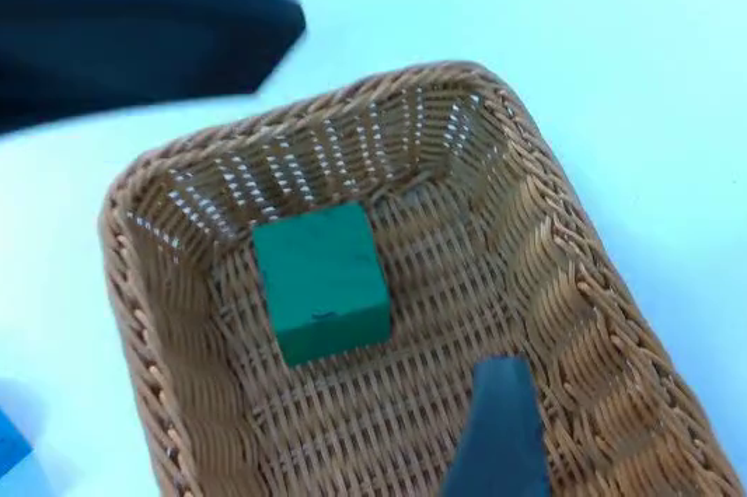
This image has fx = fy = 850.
1. Exceeds 70 millimeters in width: the green cube? Yes or no?
no
2. nearer the camera? the basket or the green cube
Answer in a sentence.
The green cube is closer.
3. Taking depth into account, what's the distance between the green cube at (320, 266) and the basket at (496, 266)? Tell me briefly.
Around 97 millimeters.
